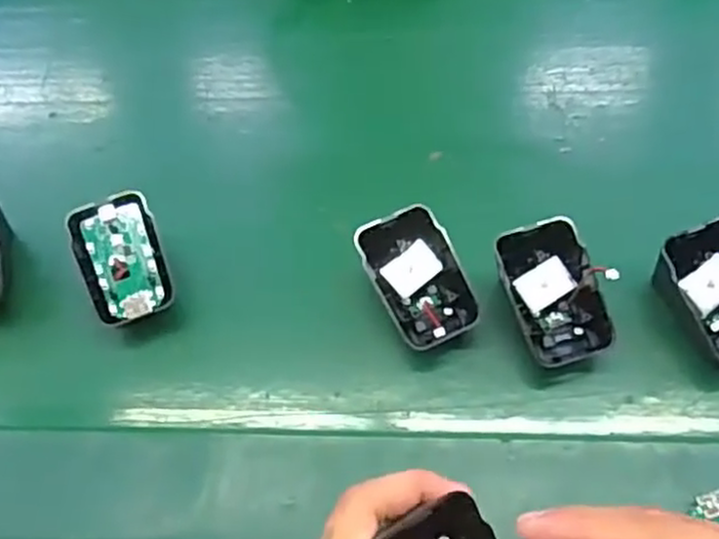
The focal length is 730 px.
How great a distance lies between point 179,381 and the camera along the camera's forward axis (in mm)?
405

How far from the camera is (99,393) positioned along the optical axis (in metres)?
0.40

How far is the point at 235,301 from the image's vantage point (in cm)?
43.1

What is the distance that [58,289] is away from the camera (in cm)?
42.2

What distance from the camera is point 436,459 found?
0.34 m

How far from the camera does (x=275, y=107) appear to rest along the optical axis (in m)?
0.54

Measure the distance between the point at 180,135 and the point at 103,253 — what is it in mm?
132

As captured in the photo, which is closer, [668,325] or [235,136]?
[668,325]

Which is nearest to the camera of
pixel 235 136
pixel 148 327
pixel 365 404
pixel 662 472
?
pixel 662 472

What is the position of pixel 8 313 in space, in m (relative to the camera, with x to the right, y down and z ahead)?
(-0.198, 0.024, 0.420)

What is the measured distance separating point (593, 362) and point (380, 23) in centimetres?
33.1

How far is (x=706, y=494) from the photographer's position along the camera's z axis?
1.061 feet

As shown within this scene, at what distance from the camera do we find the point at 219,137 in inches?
20.06

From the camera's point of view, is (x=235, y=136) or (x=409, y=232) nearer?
(x=409, y=232)

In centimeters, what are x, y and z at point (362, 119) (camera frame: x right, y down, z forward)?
(0.2, -12.0, 57.2)

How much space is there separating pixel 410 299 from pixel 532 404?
0.08 metres

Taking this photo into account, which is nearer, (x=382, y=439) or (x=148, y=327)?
(x=382, y=439)

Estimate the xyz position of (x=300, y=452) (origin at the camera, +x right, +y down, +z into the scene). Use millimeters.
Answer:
(-27, 84, 346)

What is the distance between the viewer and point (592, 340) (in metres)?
0.36

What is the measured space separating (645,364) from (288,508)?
18.9 centimetres

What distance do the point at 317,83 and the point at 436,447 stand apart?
31.4 centimetres

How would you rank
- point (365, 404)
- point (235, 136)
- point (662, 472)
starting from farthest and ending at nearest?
1. point (235, 136)
2. point (365, 404)
3. point (662, 472)

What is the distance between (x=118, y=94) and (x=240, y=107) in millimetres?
84
